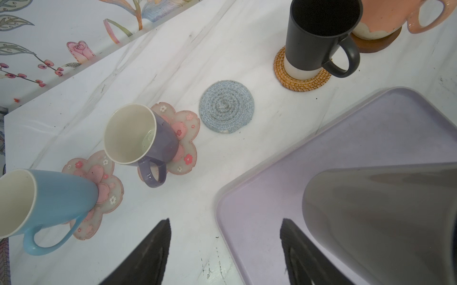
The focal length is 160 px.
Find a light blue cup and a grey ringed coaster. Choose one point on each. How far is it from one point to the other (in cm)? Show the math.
Light blue cup: pixel (49, 200), depth ~ 22.5 cm
Grey ringed coaster: pixel (226, 105), depth ~ 31.3 cm
Offset in the image plane ~ 28.5 cm
Depth offset = 31.3 - 22.5 = 8.8 cm
Total distance = sqrt(offset in the image plane**2 + depth offset**2) = sqrt(28.5**2 + 8.8**2) = 29.8 cm
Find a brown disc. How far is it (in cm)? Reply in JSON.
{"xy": [376, 45], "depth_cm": 29.1}
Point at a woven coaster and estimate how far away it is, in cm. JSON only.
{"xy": [299, 81], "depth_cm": 30.3}
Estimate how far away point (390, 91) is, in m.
0.269
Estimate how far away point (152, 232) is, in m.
0.081
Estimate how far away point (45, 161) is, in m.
0.352
